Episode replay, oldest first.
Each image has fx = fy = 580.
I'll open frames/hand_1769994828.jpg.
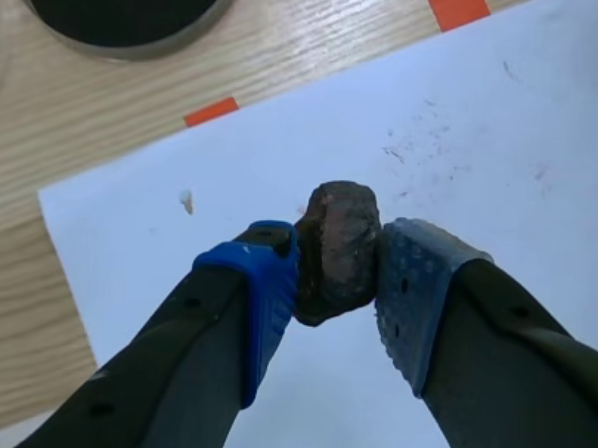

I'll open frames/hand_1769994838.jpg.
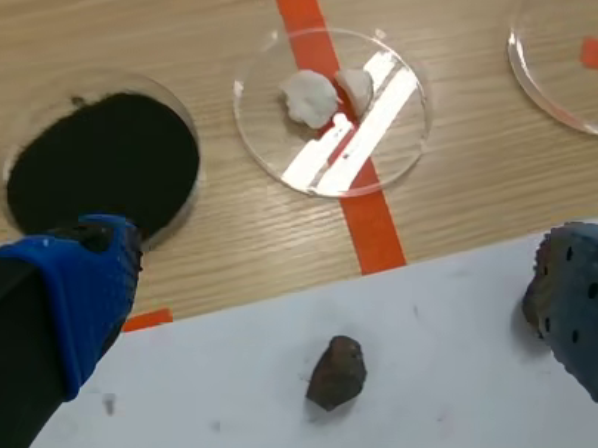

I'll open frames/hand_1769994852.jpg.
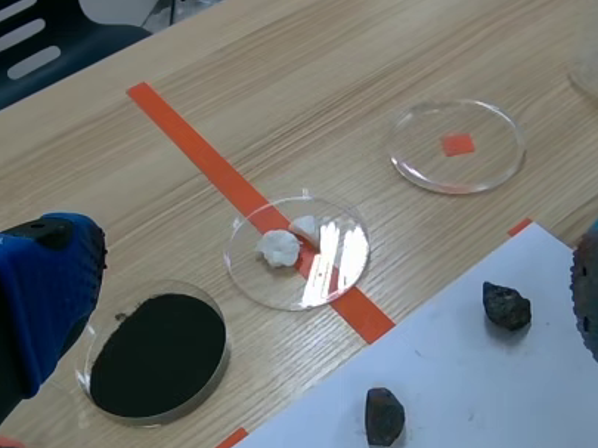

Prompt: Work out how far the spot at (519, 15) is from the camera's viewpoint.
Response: 19 inches

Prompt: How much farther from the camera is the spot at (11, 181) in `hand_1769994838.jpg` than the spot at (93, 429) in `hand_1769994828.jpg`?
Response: 6 inches

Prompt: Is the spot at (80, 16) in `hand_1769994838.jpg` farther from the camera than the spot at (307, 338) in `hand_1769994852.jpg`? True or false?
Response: false

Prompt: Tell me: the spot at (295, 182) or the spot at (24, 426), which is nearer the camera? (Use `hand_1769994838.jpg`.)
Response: the spot at (24, 426)

